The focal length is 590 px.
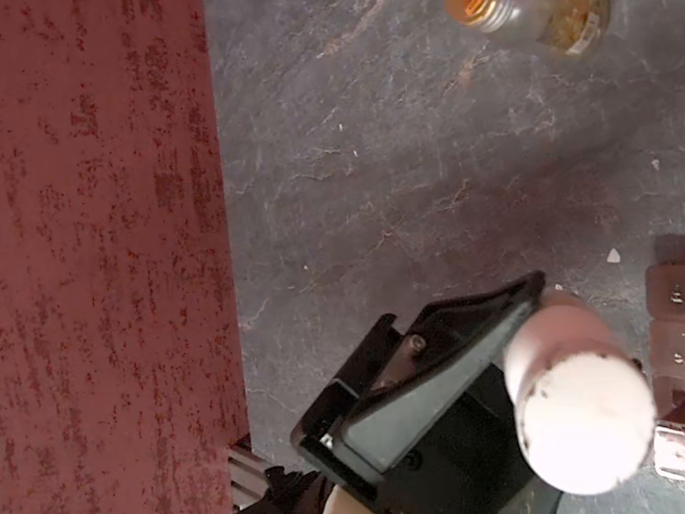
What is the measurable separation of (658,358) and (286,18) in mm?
462

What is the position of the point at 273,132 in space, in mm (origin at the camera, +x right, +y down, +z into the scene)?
(-61, -117, 647)

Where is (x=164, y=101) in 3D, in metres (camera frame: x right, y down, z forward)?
(-0.191, -0.170, 0.781)

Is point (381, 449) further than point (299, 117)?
No

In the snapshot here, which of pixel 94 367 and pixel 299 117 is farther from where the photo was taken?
pixel 94 367

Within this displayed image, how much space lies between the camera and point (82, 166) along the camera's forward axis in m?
0.74

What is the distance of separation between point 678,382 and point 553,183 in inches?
5.64

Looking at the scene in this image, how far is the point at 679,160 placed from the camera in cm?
29.3

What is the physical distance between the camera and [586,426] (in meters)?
0.12

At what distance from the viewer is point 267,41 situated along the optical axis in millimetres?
634

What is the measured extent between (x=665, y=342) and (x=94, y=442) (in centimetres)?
64.2

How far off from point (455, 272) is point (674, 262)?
0.18 metres

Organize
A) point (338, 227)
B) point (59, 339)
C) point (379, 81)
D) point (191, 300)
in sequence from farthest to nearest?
point (191, 300) → point (59, 339) → point (338, 227) → point (379, 81)

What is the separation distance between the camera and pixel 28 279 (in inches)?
28.15

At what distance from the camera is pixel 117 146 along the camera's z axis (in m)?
0.76

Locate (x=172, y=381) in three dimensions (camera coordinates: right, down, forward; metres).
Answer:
(-0.185, 0.138, 0.790)

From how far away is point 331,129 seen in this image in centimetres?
56.4

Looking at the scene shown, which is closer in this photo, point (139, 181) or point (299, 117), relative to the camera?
point (299, 117)

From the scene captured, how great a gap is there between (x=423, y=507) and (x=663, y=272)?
0.18 metres

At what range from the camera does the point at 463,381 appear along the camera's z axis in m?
0.18

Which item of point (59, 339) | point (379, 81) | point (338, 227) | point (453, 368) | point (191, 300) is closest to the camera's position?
point (453, 368)

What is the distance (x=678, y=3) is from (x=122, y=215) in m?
0.63

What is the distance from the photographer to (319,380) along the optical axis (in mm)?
630
